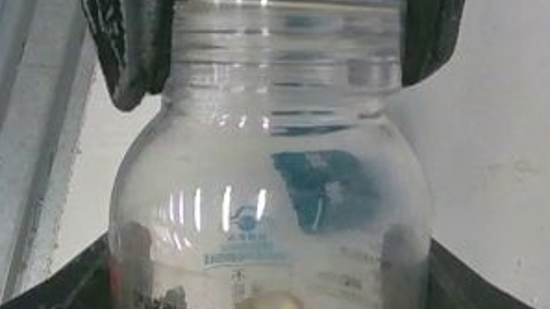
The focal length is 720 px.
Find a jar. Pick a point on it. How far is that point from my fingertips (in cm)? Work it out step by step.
Where the fingertips would meet: at (270, 242), depth ≈ 14.9 cm
Jar: at (271, 206), depth ≈ 9.6 cm
Forward = object depth - fingertip depth = 9.6 - 14.9 = -5.3 cm
Right of the fingertips ≈ 0.1 cm
Down from the fingertips ≈ -1.1 cm
Distance = √(forward² + right² + down²) = √((-5.3)² + 0.1² + (-1.1)²) = 5.4 cm
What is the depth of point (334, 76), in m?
0.097
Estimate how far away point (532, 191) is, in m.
0.308
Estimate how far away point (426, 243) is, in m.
0.115
